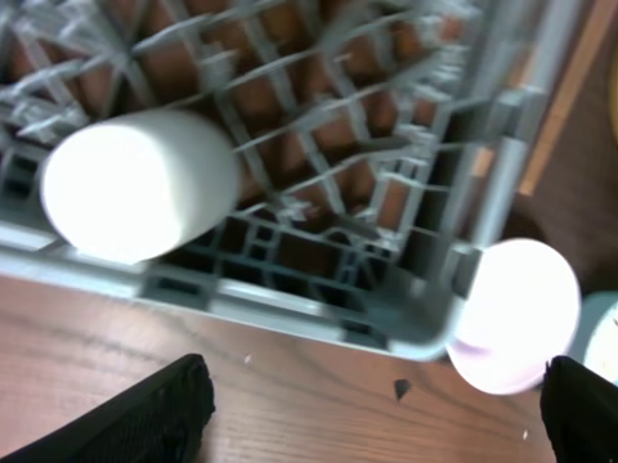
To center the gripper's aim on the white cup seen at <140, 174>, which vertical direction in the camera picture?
Direction: up.

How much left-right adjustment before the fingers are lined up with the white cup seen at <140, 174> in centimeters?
Should be 9.1 cm left.

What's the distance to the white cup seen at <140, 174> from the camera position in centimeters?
16.5 cm from the camera.

